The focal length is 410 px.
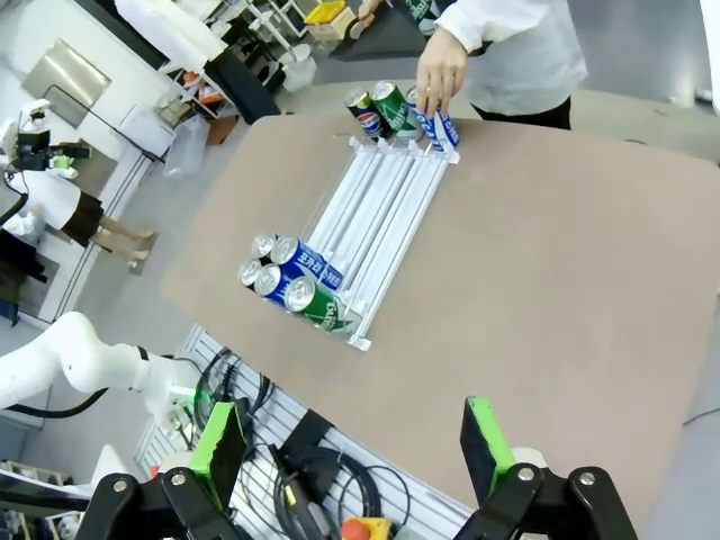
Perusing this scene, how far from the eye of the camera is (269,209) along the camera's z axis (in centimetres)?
91.7

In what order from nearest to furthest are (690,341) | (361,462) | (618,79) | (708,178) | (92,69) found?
(690,341)
(708,178)
(361,462)
(618,79)
(92,69)

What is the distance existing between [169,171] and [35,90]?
188.5cm

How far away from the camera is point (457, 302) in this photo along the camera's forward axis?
23.27 inches

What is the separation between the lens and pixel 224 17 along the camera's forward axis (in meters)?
2.551

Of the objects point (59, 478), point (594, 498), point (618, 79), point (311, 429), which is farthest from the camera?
point (59, 478)

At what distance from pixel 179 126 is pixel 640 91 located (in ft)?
12.766

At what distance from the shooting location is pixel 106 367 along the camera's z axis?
2.489 ft

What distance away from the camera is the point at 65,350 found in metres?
0.704

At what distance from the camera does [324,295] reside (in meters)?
0.572

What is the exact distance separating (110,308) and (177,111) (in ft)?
6.699

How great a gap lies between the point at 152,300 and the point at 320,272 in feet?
8.755

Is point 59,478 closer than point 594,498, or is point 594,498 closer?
point 594,498

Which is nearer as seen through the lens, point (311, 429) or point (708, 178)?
point (708, 178)

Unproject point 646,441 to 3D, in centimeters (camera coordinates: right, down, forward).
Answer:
(34.4, 19.3, 38.2)

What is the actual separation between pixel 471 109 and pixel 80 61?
3953mm

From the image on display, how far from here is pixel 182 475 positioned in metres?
0.088

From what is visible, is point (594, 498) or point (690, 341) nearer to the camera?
point (594, 498)

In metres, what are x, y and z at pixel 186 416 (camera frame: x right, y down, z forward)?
(-0.442, 0.343, 0.938)

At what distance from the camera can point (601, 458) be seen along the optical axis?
405mm

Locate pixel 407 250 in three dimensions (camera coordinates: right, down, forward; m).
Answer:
(0.078, -0.051, 0.671)

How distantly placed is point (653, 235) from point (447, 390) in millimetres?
368

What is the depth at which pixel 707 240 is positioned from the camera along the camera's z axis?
0.420 m
